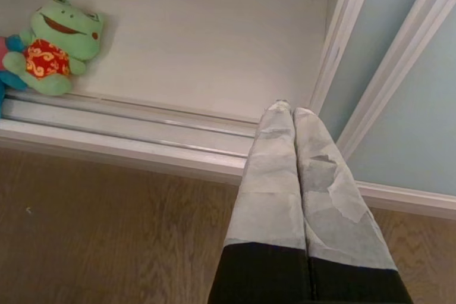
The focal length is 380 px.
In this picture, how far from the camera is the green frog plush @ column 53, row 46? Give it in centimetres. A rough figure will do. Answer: From where the picture was taken, the green frog plush @ column 53, row 46 is about 71 centimetres away.
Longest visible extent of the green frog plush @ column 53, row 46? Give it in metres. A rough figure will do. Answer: Measured end to end, the green frog plush @ column 53, row 46 is approximately 0.17 metres.
